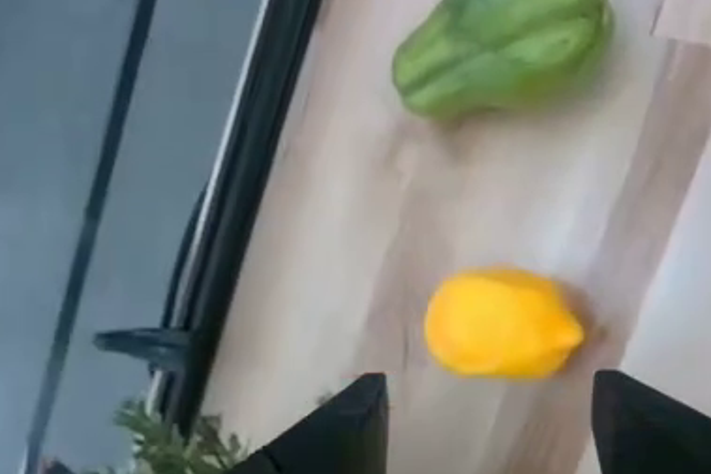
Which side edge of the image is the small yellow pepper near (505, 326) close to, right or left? Right
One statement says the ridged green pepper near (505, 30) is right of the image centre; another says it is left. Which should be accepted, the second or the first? The first
